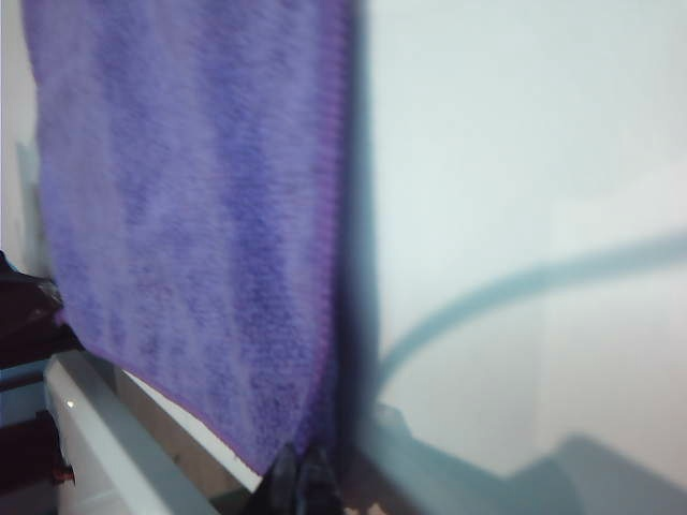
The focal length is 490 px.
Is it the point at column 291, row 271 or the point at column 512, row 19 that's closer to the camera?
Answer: the point at column 512, row 19
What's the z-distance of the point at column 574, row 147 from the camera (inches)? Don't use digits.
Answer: three inches
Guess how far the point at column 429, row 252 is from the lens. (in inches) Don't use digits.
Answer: four inches
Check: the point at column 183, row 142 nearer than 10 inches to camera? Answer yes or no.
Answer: yes
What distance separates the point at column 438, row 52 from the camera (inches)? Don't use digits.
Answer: three inches
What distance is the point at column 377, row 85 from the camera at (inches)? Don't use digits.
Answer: four inches
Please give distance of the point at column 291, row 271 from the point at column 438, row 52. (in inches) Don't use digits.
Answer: two inches
